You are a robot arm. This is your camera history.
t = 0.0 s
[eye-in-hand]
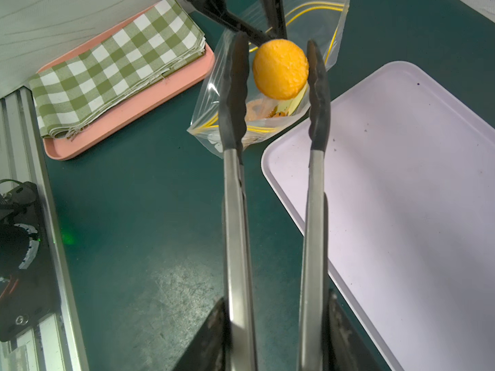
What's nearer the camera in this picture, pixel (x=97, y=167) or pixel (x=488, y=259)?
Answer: pixel (x=488, y=259)
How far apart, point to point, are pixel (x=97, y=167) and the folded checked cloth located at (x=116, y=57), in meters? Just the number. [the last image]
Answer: 0.205
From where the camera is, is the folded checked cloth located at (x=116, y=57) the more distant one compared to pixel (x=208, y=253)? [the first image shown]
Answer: Yes
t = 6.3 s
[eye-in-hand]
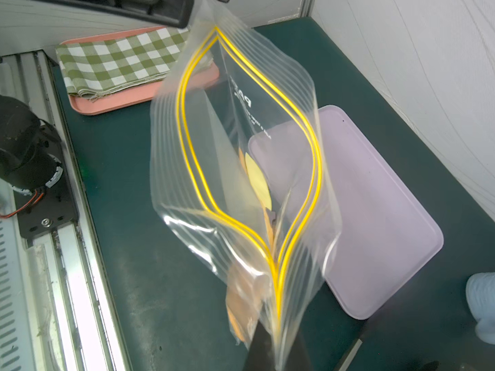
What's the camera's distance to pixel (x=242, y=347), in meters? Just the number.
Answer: 0.343
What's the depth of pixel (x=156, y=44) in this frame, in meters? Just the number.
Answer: 0.594
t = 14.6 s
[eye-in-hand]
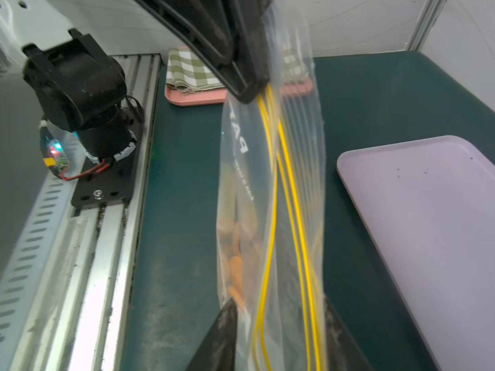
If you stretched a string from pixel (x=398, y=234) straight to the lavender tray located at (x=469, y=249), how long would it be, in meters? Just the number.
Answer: 0.095
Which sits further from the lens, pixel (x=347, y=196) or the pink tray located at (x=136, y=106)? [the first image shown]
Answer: pink tray located at (x=136, y=106)
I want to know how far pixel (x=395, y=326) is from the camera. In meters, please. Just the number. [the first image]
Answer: 0.229
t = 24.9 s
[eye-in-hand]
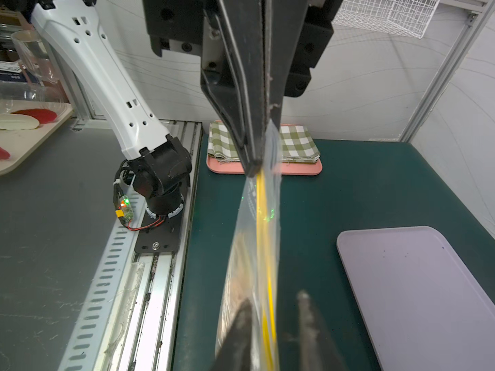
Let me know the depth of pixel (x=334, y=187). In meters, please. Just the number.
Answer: 0.590
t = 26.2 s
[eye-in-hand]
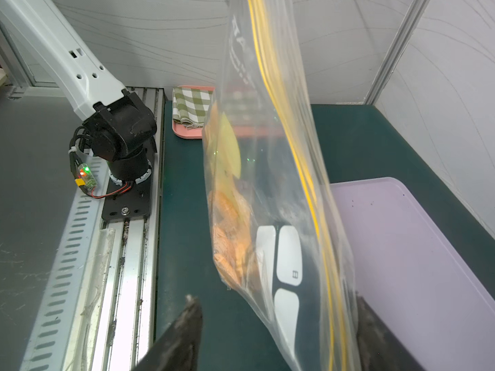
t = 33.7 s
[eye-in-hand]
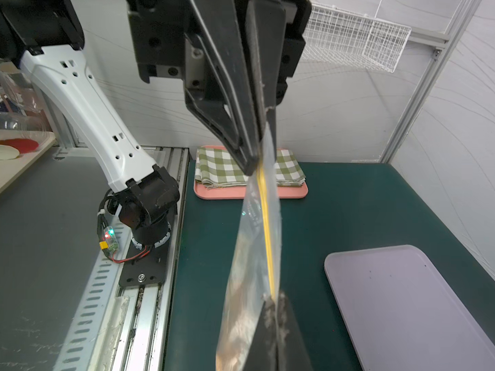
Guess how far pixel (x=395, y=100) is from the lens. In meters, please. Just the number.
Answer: 0.716
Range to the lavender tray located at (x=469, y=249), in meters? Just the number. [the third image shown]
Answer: 0.279
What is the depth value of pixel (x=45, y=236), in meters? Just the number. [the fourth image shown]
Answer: 0.440
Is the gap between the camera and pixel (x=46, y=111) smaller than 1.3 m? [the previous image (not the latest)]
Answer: Yes
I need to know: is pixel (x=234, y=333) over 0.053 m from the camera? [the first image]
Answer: Yes
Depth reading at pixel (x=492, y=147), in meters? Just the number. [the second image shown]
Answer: 0.441
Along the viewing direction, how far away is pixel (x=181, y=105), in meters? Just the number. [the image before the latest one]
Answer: 0.622
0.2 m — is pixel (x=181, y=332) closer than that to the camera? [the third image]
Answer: No
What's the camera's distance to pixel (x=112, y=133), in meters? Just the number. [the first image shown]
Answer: 0.403
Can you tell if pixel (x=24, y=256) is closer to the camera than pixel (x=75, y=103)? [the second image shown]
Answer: Yes
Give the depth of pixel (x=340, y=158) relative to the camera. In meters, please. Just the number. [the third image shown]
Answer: 0.375
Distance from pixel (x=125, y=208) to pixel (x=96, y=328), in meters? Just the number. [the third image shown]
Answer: 0.135
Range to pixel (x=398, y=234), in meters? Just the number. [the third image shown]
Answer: 0.295
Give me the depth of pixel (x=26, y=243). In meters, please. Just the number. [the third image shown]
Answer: 0.313
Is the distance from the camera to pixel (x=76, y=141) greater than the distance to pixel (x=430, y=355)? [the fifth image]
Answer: Yes
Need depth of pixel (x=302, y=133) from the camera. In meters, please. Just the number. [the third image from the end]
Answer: 0.707
